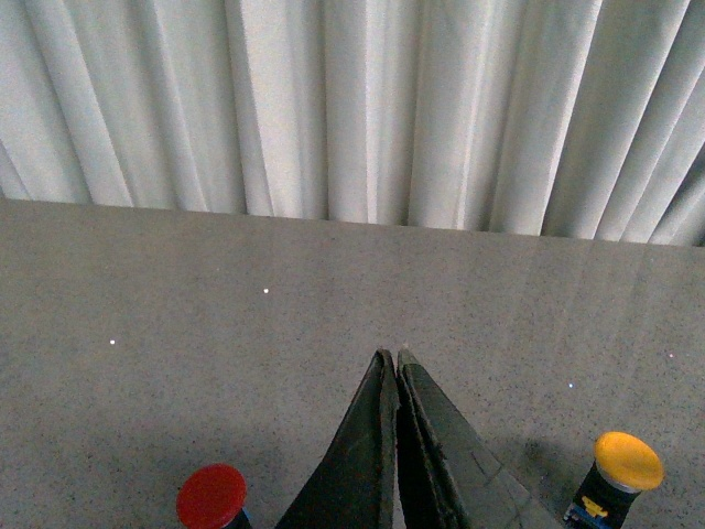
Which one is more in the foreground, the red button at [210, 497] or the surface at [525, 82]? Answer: the red button at [210, 497]
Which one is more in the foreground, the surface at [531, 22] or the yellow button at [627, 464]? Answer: the yellow button at [627, 464]
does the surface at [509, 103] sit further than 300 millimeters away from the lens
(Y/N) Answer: Y
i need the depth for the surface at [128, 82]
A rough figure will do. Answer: around 62 centimeters
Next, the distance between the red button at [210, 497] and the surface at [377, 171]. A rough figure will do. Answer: around 53 centimeters
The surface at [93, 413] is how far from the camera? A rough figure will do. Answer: around 38 centimeters
